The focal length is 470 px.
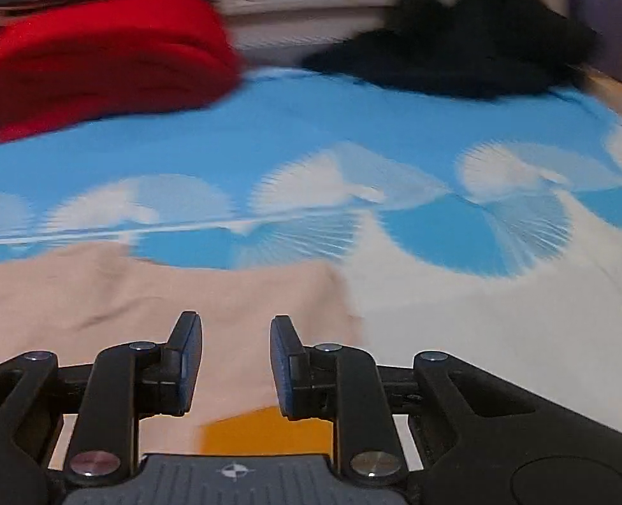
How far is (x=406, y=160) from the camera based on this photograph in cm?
67.7

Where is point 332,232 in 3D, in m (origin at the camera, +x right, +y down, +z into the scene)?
(0.024, -0.023, 0.540)

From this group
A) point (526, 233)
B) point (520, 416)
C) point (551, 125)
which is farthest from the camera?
point (551, 125)

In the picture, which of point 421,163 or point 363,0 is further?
point 363,0

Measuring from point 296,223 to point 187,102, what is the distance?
0.482 meters

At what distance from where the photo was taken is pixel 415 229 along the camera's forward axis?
534 millimetres

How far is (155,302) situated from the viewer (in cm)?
35.1

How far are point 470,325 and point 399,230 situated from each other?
158mm

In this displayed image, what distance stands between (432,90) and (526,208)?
17.73 inches

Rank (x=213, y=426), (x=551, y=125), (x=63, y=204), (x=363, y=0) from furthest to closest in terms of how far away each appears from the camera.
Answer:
1. (x=363, y=0)
2. (x=551, y=125)
3. (x=63, y=204)
4. (x=213, y=426)

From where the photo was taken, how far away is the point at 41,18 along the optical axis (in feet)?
2.526

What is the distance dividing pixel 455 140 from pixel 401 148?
0.099m

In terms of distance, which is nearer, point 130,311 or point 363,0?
point 130,311

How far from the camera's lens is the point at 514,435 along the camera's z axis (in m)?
0.066

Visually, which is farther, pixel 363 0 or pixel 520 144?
pixel 363 0

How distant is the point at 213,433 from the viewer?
0.315 m

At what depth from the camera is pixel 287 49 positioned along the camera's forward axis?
1.251 metres

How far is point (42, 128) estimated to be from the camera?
86.3cm

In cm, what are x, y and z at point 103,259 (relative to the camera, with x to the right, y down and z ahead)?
(-17.0, 0.7, 37.0)

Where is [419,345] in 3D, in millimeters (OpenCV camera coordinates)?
(94, 80, 400)

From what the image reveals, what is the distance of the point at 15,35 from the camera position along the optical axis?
2.467 ft

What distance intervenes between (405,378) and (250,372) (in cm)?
29.8

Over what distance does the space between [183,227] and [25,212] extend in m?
0.266
